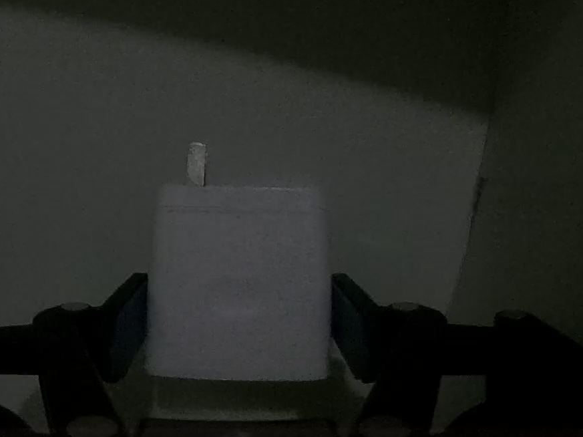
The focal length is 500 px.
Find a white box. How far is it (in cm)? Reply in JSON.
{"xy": [240, 276], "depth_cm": 12.8}
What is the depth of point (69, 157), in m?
0.183
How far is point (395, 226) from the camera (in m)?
0.181
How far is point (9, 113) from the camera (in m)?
0.183
